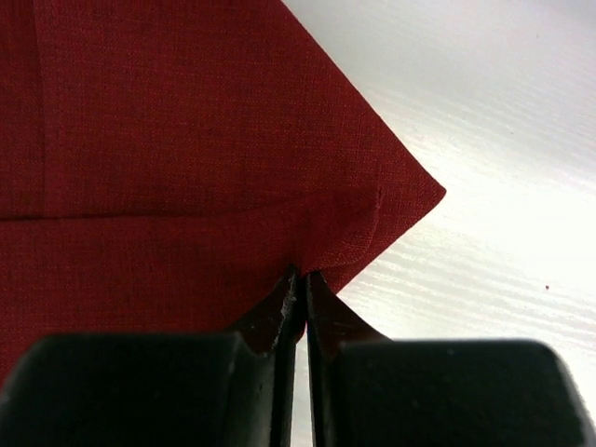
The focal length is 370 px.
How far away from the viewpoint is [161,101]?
5.72 inches

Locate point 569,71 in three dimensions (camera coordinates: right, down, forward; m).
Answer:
(0.129, -0.075, 0.171)

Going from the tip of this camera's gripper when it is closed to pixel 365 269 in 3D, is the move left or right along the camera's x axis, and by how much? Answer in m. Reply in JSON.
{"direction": "right", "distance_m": 0.032}

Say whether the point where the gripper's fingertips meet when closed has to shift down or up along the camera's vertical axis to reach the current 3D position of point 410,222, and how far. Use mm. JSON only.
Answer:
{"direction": "up", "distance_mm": 20}

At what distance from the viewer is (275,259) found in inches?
5.98

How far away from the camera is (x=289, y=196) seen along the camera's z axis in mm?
155

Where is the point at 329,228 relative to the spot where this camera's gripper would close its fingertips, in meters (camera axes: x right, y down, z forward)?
(0.013, -0.018, 0.001)

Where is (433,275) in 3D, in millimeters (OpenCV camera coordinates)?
(64, 24, 173)

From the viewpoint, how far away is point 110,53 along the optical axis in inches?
5.53

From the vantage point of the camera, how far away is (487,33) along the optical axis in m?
0.17

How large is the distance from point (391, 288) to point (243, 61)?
0.12m

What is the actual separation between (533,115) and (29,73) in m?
0.22

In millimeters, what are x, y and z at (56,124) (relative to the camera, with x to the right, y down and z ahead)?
(-97, -40, 141)

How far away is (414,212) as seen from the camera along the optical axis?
0.16 metres

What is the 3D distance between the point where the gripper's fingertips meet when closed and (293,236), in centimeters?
1.5

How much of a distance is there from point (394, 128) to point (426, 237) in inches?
2.08

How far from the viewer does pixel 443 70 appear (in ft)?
0.54

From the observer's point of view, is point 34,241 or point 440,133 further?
point 440,133

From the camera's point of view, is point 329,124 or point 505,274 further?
point 505,274

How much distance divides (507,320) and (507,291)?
0.01 m

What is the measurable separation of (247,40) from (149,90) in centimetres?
4.4

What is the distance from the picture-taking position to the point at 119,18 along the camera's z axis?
139 millimetres

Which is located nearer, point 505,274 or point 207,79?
point 207,79

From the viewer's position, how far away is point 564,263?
17.9 centimetres

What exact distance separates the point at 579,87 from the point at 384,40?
10.0 centimetres
